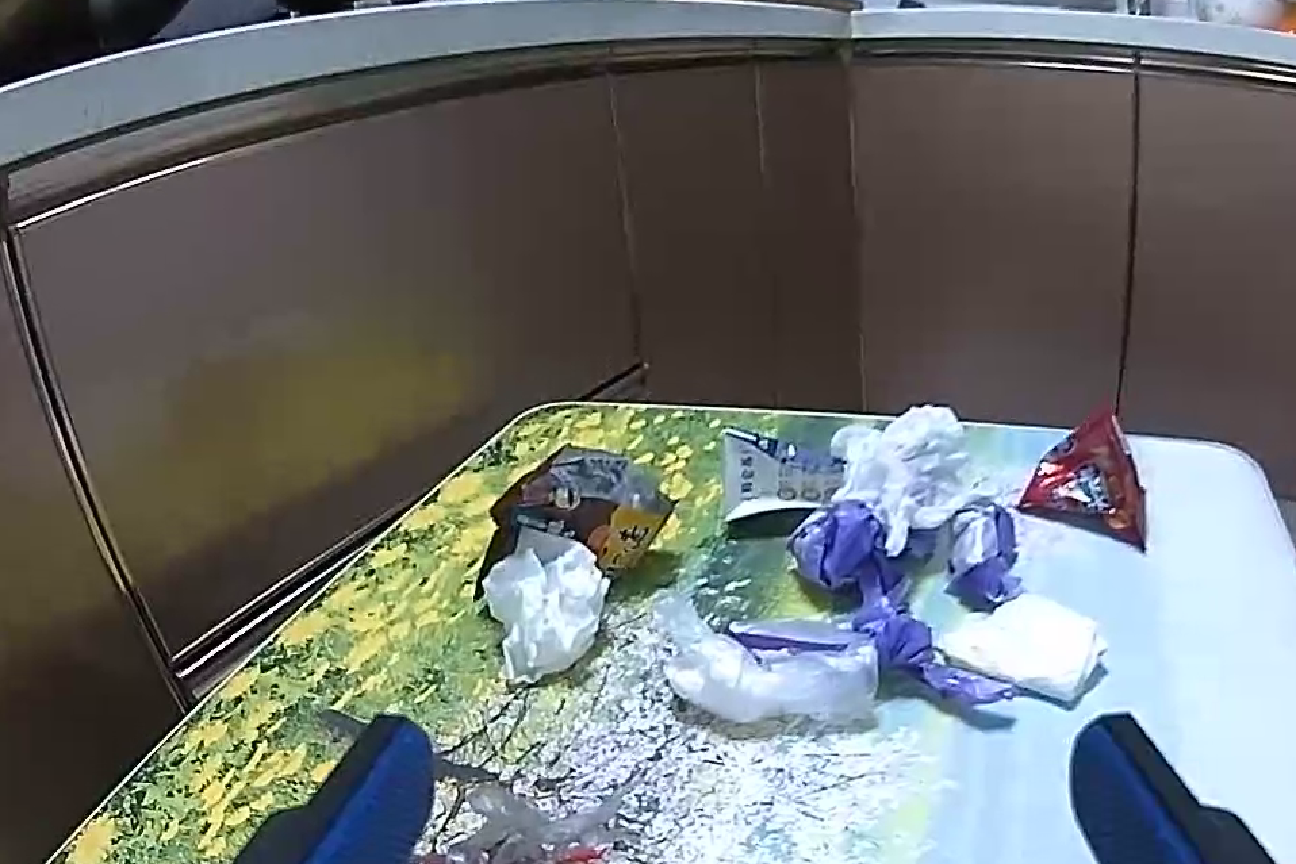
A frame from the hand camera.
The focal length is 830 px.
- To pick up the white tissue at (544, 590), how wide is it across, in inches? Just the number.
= 2.2
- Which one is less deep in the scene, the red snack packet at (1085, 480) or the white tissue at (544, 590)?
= white tissue
